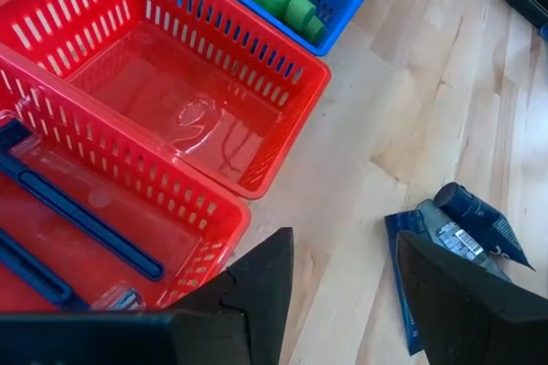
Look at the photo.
[request] Tell me the sideways offset of the end red basket @ (197, 75) relative to the end effector.
[reply] Left 9.9 cm
[request] Forward gap along the gripper's axis between gripper tips and the end red basket @ (197, 75)?
[reply] 15.9 cm
[request] In the gripper's frame, what's the up/down move from the current aim to the end red basket @ (197, 75)?
[reply] Up 4.9 cm
